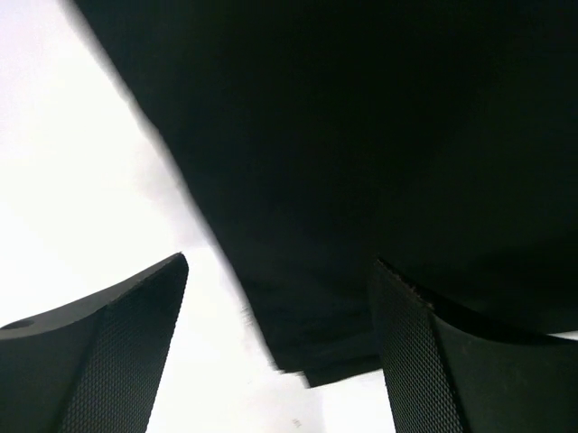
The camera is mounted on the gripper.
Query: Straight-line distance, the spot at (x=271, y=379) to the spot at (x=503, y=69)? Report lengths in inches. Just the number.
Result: 9.5
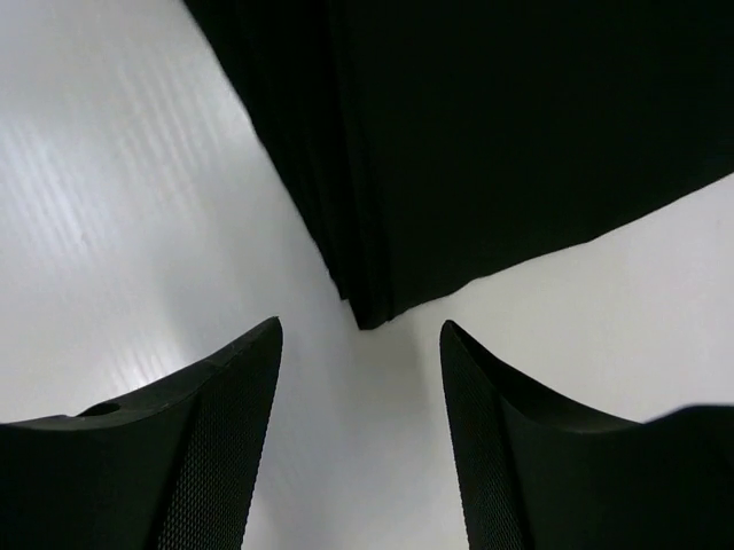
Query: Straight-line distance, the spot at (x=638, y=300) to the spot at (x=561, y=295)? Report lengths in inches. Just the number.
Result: 1.9
